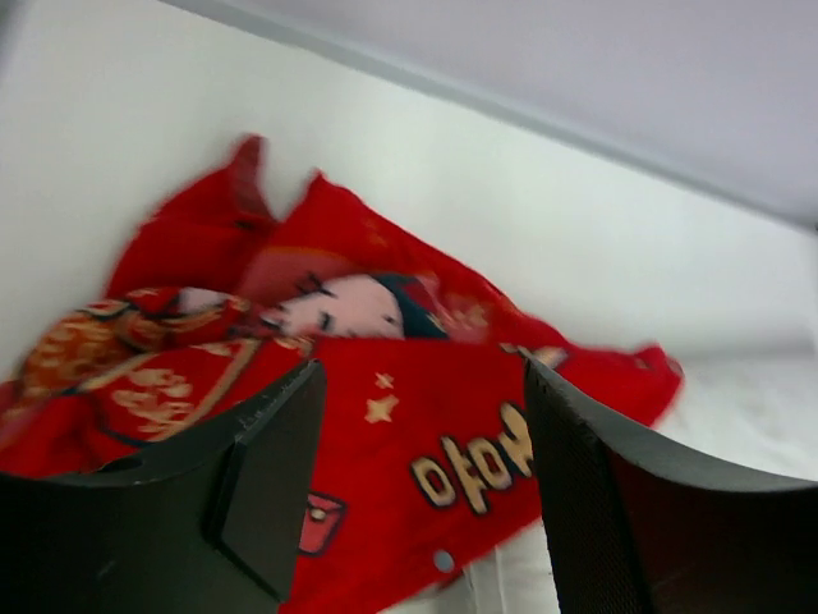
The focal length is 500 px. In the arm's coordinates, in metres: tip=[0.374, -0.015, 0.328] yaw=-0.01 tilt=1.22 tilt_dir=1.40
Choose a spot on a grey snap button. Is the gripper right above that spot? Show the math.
Grey snap button: pixel (444, 563)
Going straight down, the gripper lands at: (275, 436)
Error right in the picture ≈ 0.112 m
Error up in the picture ≈ -0.090 m
Picture right, in the arm's axes = (cos(yaw), sin(yaw)) = (cos(-0.01), sin(-0.01)) = (1.000, -0.010)
Picture up, in the arm's axes = (-sin(yaw), cos(yaw)) = (0.010, 1.000)
Move = error right × picture right + error up × picture up = 0.112 × (1.000, -0.010) + (-0.090) × (0.010, 1.000) = (0.111, -0.091) m
Goal = tip + move = (0.374, -0.015) + (0.111, -0.091) = (0.485, -0.106) m
Length of the move = √(0.111² + (-0.091)²) = 0.144 m
Lined up (within 0.02 m)? 0.144 ≥ 0.02, so no
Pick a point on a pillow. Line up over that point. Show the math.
Pillow: pixel (202, 236)
Going straight down, the gripper lands at: (275, 436)
Error right in the picture ≈ -0.075 m
Error up in the picture ≈ 0.143 m
Picture right, in the arm's axes = (cos(yaw), sin(yaw)) = (cos(-0.01), sin(-0.01)) = (1.000, -0.010)
Picture up, in the arm's axes = (-sin(yaw), cos(yaw)) = (0.010, 1.000)
Move = error right × picture right + error up × picture up = -0.075 × (1.000, -0.010) + 0.143 × (0.010, 1.000) = (-0.074, 0.144) m
Goal = tip + move = (0.374, -0.015) + (-0.074, 0.144) = (0.300, 0.129) m
Length of the move = √((-0.074)² + 0.144²) = 0.162 m
Already lined up (within 0.02 m)? 0.162 ≥ 0.02, so no
